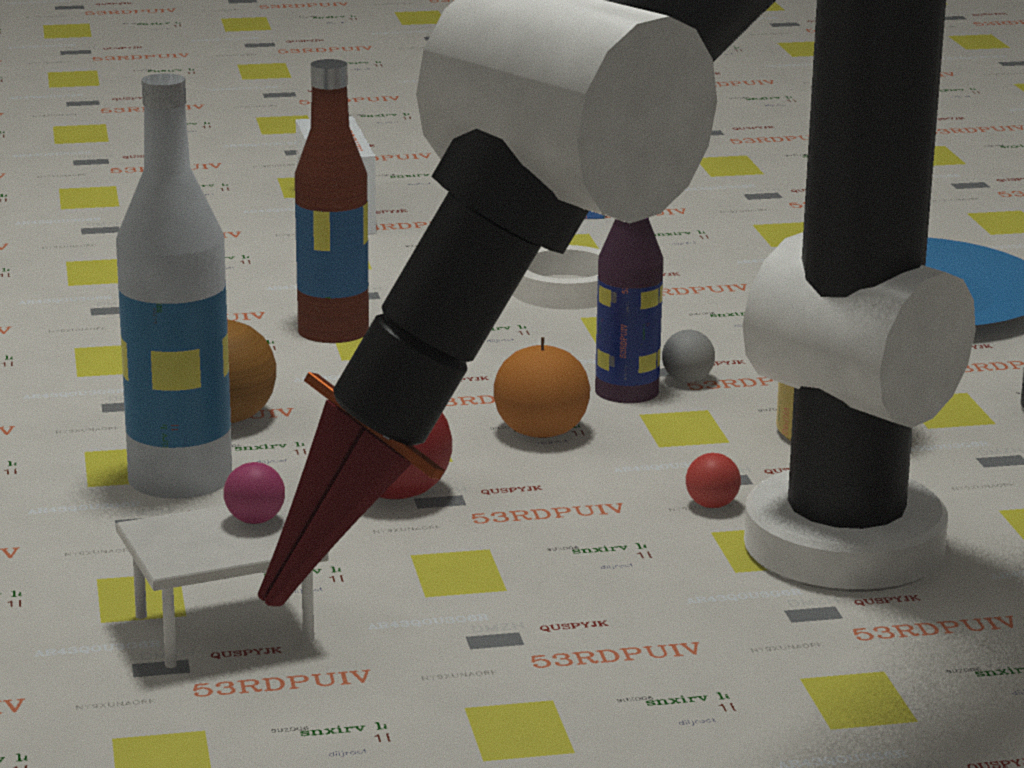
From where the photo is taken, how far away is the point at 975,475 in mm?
1892

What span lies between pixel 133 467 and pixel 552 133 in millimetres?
682

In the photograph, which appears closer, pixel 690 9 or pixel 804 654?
pixel 690 9

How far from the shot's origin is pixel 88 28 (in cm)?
306.5

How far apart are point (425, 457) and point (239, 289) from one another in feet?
3.049

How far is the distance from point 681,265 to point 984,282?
0.270 m

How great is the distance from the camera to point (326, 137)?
6.789 ft

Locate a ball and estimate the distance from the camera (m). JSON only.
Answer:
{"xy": [254, 492], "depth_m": 1.626}

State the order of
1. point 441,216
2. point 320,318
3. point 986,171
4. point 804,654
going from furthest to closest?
point 986,171 > point 320,318 > point 804,654 > point 441,216

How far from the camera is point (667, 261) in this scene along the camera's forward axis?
7.611 feet

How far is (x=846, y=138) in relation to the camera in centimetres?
162.7

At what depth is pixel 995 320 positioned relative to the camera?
7.032 ft

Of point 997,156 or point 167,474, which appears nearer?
point 167,474

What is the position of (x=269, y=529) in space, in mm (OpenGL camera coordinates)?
(-156, -94, -1642)

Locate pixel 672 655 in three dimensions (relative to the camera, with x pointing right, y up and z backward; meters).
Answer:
(0.102, -0.173, -1.630)

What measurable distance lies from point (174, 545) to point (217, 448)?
23.0cm

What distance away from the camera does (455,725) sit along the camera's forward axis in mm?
1545

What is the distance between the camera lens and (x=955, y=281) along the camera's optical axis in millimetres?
1676
